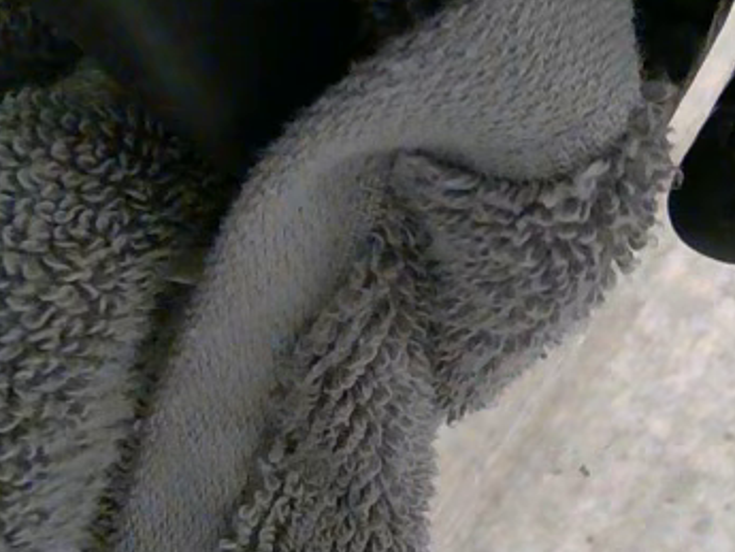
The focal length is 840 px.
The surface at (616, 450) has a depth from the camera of 27.5 inches.
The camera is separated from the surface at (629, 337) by 28.5 inches.
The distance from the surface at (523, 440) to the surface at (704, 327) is 7.4 inches.
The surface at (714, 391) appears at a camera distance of 26.8 inches.
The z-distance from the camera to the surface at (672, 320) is 28.1 inches.
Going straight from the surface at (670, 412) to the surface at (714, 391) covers 1.6 inches.
